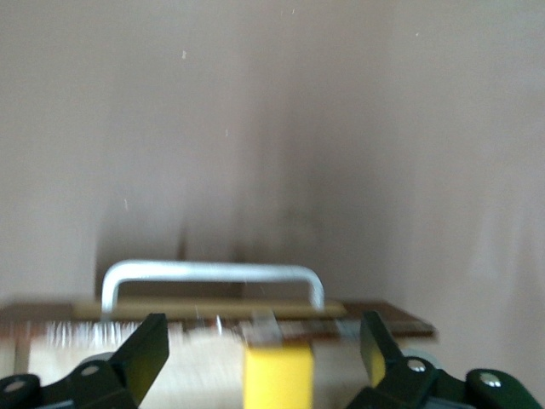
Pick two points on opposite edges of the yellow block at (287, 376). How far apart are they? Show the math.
True span ≈ 5.4 cm
Endpoints: (243, 376), (312, 376)
Span in the image = 312 − 243 = 69 px
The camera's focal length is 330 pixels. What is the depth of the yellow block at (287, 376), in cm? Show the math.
Depth = focal length × true span ÷ span in the image = 330 × 5.4 ÷ 69 = 25.8 cm
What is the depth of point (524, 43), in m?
0.471
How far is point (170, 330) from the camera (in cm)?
23.2
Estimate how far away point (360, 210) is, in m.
0.435
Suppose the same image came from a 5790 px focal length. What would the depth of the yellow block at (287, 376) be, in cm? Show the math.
Depth = focal length × true span ÷ span in the image = 5790 × 5.4 ÷ 69 = 453.1 cm
